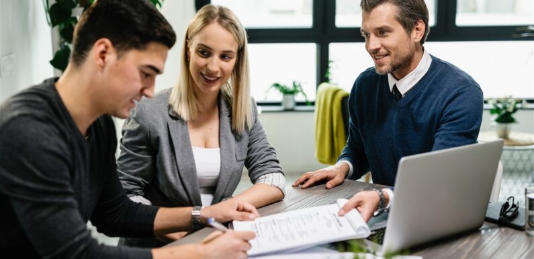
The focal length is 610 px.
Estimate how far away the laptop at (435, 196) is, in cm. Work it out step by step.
Endpoints: (381, 252), (503, 141)
Real size ≈ 36.9 cm
Size in the image = √((503 − 381)² + (252 − 141)²) = 165 px
Depth = focal length × real size / size in the image = 610 × 36.9 / 165 = 136.4 cm
